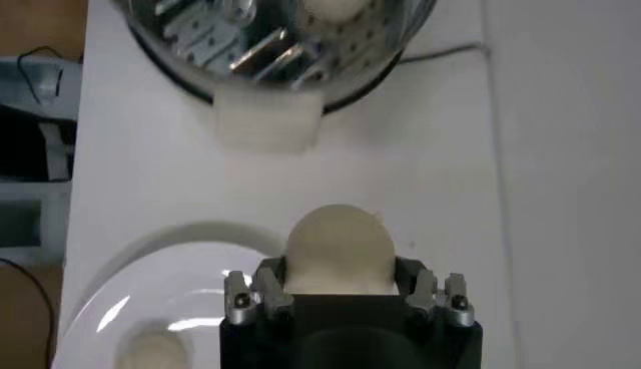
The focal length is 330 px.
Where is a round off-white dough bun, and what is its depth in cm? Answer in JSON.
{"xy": [339, 254], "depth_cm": 21.7}
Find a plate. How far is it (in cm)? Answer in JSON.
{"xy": [163, 294], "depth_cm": 40.1}
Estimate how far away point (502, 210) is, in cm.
49.2
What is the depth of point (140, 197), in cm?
42.3
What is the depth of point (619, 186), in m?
0.33
